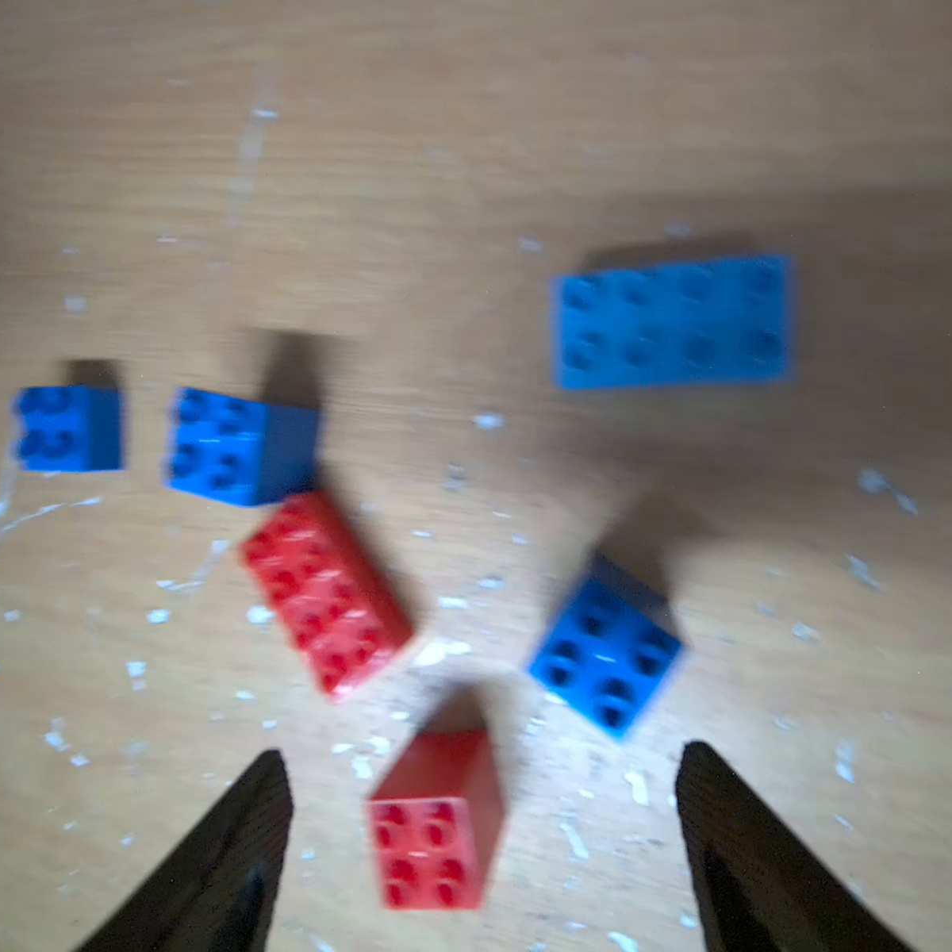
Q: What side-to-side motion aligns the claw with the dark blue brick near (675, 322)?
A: Right by 5.6 centimeters
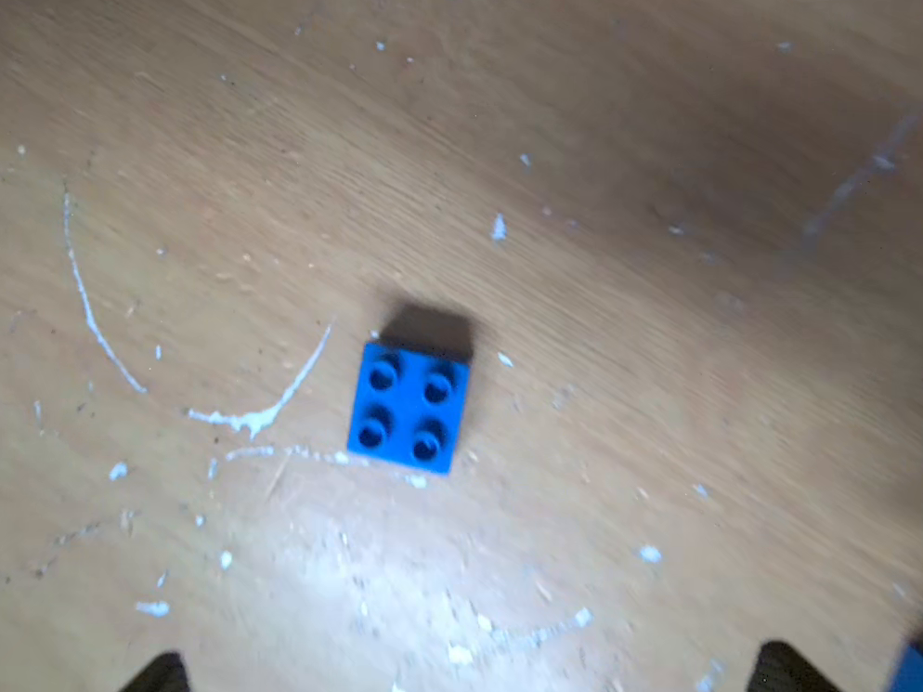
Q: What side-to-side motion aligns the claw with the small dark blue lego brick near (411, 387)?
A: Left by 1.4 centimeters
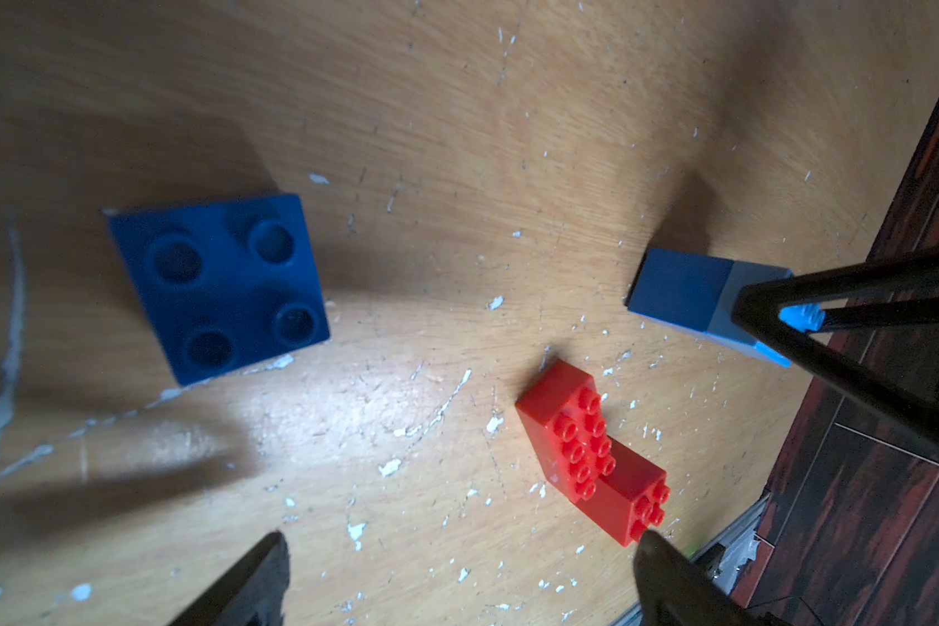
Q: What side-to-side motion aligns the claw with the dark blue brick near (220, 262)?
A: Left by 4.5 centimeters
